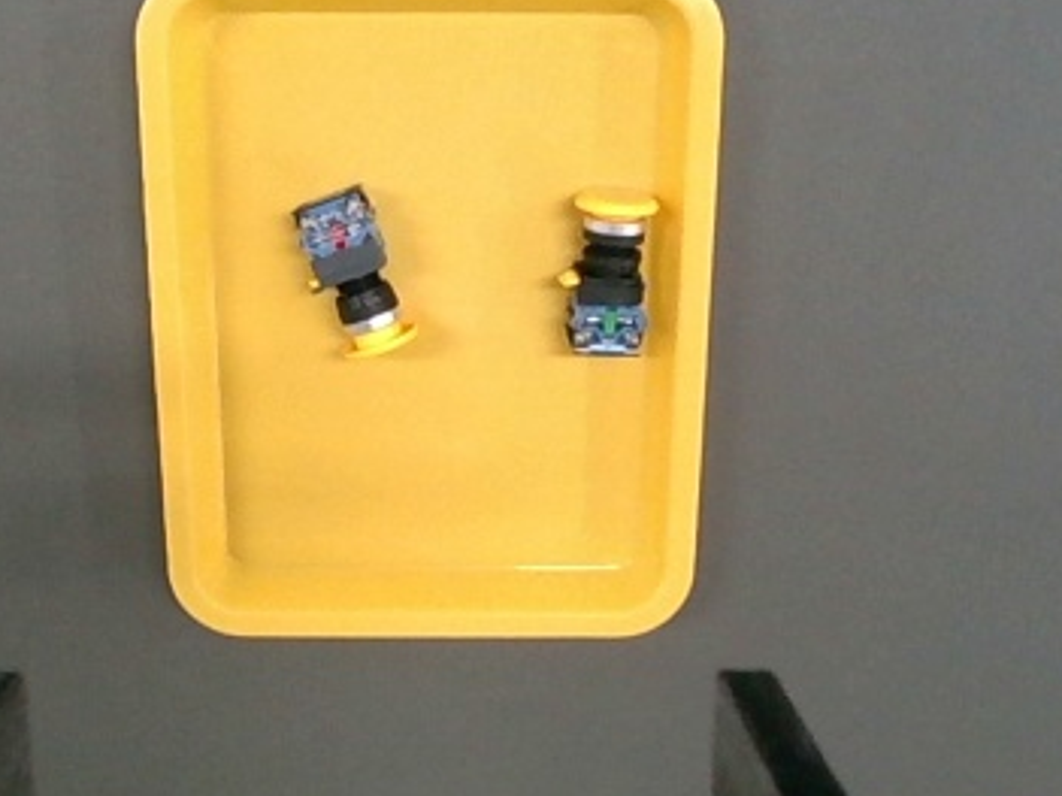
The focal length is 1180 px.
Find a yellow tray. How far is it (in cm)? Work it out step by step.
Pixel: (482, 479)
Edges: (152, 298), (709, 298)
Apparent size = 709 - 152 = 557 px
True size ~ 26.4 cm
Depth = focal length * true size / apparent size = 1180 * 26.4 / 557 = 55.9 cm
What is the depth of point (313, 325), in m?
0.589
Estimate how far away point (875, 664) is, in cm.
63.1
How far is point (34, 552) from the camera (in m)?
0.622
